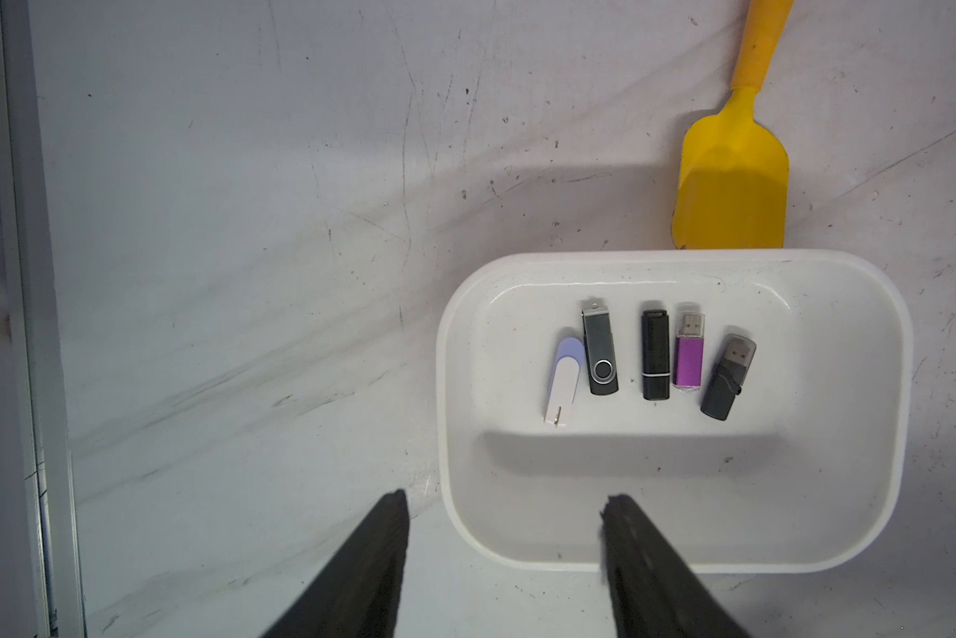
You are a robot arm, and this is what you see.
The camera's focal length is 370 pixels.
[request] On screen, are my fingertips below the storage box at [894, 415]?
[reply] Yes.
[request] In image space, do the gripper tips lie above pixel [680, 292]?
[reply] No.
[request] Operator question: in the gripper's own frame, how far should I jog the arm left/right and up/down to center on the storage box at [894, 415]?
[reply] Right: 202 mm and down: 46 mm.
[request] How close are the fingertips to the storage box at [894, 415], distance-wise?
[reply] 224 mm.
